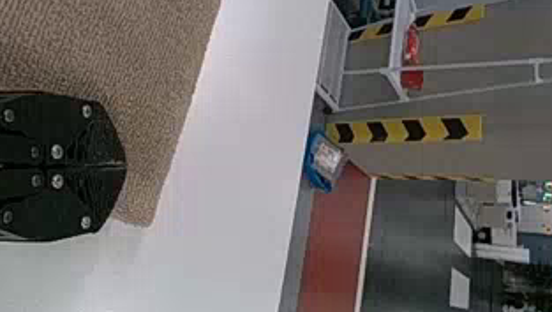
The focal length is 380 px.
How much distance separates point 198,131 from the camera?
28.3 cm

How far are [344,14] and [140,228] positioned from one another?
8.070 ft

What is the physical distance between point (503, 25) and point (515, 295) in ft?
38.716

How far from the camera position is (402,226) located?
3.679m

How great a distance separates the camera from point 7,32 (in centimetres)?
16.0

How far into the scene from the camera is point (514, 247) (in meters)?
7.694

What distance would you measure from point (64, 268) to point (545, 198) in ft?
42.220

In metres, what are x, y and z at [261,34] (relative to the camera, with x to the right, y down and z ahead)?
(-0.014, -0.111, 0.350)

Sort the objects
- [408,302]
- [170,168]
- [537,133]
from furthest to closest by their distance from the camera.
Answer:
1. [408,302]
2. [537,133]
3. [170,168]

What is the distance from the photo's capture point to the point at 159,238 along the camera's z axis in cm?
25.1

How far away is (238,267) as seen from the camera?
1.052 ft

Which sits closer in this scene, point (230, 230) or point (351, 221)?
point (230, 230)

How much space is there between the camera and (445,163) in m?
2.285

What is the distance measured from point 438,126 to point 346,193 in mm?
841

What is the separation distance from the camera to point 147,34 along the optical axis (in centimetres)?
21.4

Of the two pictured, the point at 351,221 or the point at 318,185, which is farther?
the point at 351,221

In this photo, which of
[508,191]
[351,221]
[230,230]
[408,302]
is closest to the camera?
[230,230]

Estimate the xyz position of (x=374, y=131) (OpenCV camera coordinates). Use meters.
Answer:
(0.531, -0.133, 2.123)

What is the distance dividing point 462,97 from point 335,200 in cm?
96.8

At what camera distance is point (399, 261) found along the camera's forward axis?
3.601m

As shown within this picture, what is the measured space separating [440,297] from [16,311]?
5.657 meters

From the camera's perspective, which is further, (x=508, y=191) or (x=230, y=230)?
(x=508, y=191)

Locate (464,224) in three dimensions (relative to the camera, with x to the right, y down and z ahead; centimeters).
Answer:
(323.6, 119.0, 675.9)
